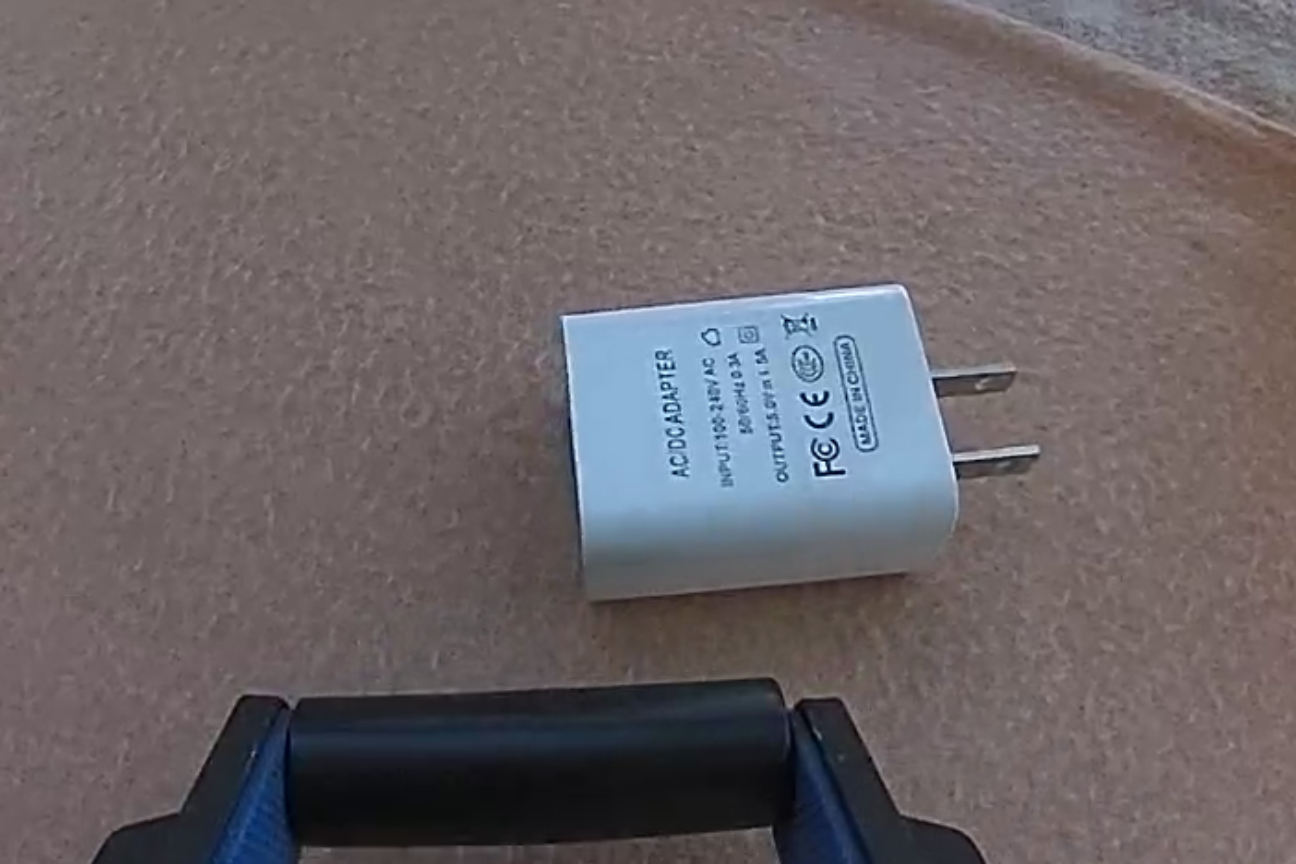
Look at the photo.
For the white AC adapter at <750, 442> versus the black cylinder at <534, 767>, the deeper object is the white AC adapter.
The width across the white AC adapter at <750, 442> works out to 46mm.
